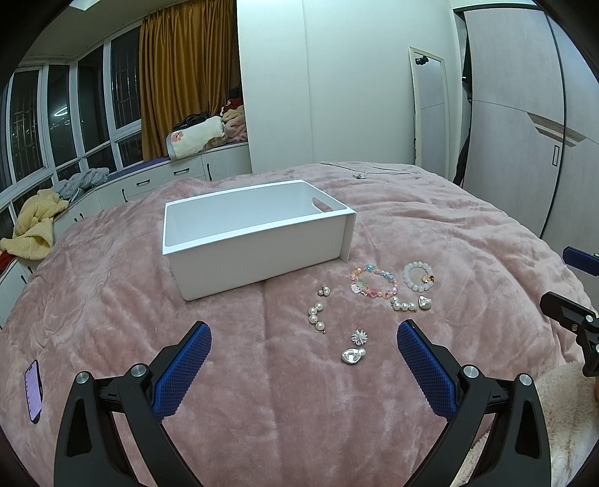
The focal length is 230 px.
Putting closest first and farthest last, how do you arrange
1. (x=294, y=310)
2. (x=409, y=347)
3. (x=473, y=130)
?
(x=409, y=347) < (x=294, y=310) < (x=473, y=130)

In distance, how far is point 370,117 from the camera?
128.7cm

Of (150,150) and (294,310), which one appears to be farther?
(150,150)

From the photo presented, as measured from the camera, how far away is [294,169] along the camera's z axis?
84.5 centimetres

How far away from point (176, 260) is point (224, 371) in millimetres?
148

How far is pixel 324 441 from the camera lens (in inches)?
6.68

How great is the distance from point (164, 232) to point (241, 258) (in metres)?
0.12

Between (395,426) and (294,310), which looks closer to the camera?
(395,426)

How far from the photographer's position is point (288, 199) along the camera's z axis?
47.6cm

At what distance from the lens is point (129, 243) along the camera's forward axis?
1.274 feet

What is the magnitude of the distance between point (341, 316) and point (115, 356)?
31.9 centimetres

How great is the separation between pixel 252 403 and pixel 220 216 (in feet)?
1.10

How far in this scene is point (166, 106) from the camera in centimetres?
145.7

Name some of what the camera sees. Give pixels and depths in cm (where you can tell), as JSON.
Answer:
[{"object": "phone", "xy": [33, 392]}, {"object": "pearl strand", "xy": [316, 317]}, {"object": "empty white box", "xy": [258, 244], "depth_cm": 30.9}, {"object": "small stud", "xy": [325, 290], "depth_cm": 33.6}, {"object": "colourful bead bracelet", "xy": [373, 281]}, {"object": "white bead bracelet", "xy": [418, 277]}]

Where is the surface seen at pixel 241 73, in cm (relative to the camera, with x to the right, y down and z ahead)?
(-33.8, -103.0, 94.5)

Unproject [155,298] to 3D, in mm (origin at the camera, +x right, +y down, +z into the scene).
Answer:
(-232, 62, 309)

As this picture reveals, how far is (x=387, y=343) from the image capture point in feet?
0.86

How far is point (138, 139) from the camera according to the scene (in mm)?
1683
